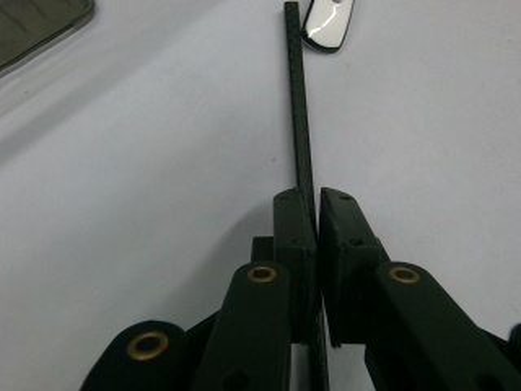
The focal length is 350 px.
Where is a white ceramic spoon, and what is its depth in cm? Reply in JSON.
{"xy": [328, 20], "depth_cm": 13.8}
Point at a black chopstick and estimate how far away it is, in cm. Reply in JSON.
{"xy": [298, 105], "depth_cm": 12.8}
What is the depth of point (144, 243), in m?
0.110
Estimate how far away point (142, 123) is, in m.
0.126
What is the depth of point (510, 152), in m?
0.126
